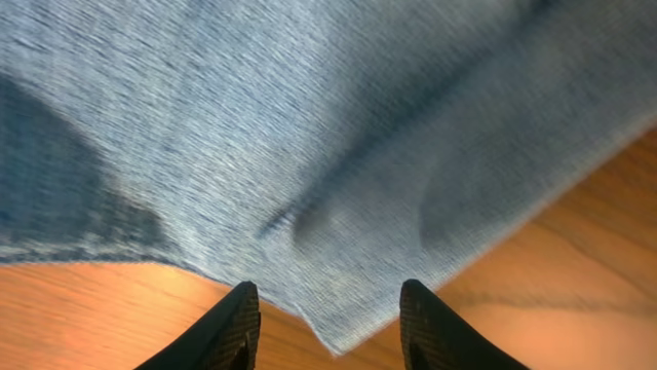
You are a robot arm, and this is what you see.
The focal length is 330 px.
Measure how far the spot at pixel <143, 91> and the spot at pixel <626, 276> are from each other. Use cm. Roughly 19.8 cm
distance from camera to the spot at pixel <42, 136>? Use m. Roughly 0.106 m
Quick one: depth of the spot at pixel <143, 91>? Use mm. Roughly 106 mm
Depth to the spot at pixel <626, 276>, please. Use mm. Roughly 137 mm
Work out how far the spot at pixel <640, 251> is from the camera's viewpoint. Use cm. Roughly 13.1 cm
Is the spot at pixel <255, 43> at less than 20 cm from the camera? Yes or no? Yes
